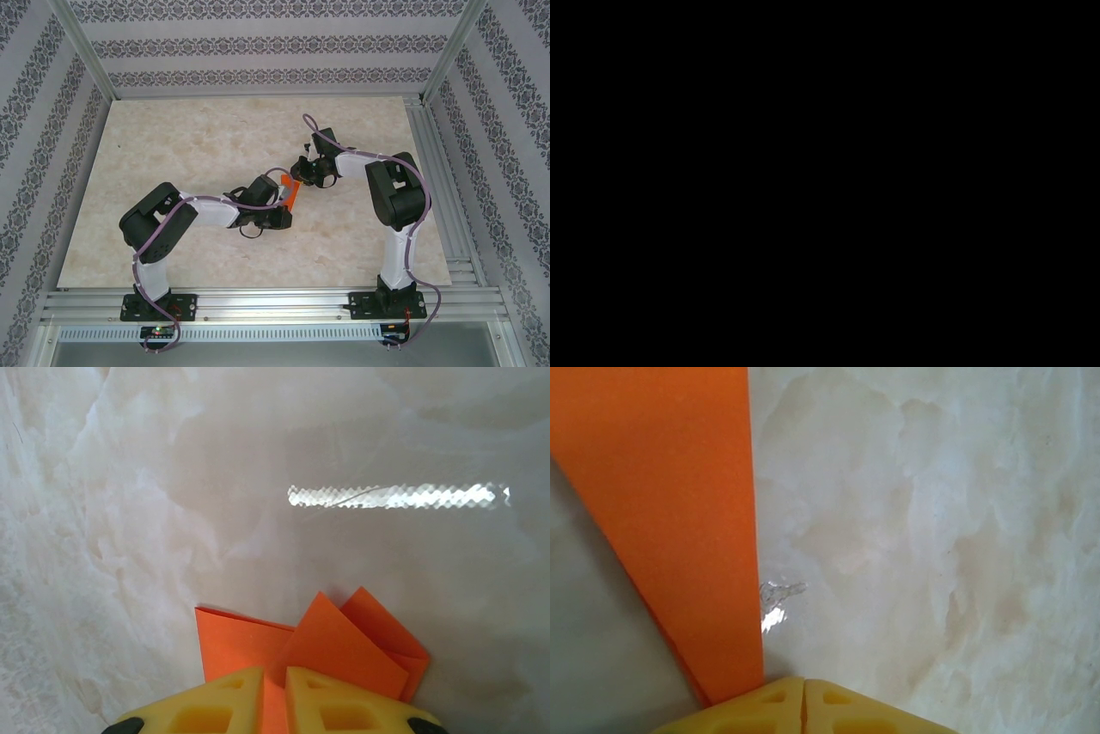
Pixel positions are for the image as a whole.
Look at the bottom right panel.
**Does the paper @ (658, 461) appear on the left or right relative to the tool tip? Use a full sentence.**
Measured against the claw, the paper @ (658, 461) lies left.

